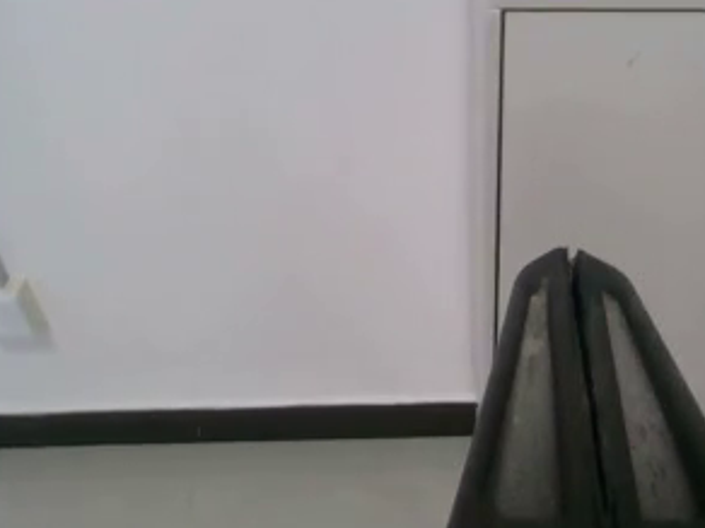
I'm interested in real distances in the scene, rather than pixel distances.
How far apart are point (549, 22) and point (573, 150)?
10.6cm

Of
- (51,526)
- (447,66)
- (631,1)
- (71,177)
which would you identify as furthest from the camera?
(51,526)

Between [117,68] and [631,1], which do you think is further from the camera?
[117,68]

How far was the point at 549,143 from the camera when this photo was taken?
59.6cm

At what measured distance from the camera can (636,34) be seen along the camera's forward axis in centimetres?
53.8

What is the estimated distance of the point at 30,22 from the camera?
930mm

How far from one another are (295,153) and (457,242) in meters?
0.233

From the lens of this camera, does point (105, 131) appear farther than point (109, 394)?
No

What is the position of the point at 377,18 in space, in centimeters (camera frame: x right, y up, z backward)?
(3.1, 26.7, -88.1)

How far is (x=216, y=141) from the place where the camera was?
99.8 cm

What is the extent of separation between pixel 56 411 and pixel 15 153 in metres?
0.480

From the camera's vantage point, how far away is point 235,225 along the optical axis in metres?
1.076

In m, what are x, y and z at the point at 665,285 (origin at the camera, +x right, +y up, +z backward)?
(0.285, -0.019, -0.682)

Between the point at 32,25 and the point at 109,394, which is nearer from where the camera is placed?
the point at 32,25

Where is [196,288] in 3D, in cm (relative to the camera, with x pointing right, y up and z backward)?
(-20.8, -3.5, -114.9)

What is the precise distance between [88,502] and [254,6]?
816mm

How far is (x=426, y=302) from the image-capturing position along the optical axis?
1137 millimetres

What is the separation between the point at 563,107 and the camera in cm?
57.6

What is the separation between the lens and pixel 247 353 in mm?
1227

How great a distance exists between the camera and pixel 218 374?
1.263m

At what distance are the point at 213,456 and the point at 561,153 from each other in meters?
0.905

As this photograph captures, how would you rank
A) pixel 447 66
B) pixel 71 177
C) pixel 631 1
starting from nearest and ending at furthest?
1. pixel 631 1
2. pixel 447 66
3. pixel 71 177

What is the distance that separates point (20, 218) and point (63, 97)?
0.649ft
